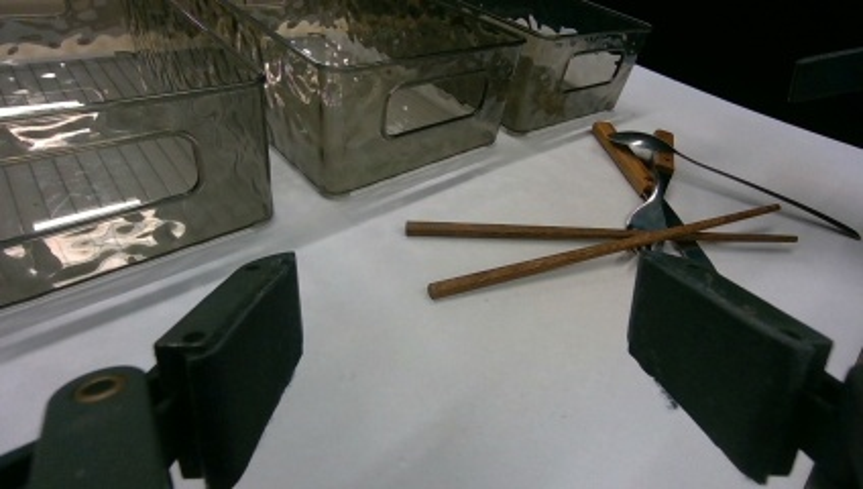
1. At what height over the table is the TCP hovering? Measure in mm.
77 millimetres.
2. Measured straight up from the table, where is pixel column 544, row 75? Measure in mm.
50 millimetres.
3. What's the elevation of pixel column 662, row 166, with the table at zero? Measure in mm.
19 millimetres.
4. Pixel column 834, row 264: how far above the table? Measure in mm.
0 millimetres.
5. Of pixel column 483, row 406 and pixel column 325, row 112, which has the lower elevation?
Pixel column 483, row 406.
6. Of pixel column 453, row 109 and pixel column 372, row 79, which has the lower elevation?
Pixel column 453, row 109.
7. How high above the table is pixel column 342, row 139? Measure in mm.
38 millimetres.
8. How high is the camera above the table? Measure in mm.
155 millimetres.
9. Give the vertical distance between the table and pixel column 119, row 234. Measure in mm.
22 millimetres.
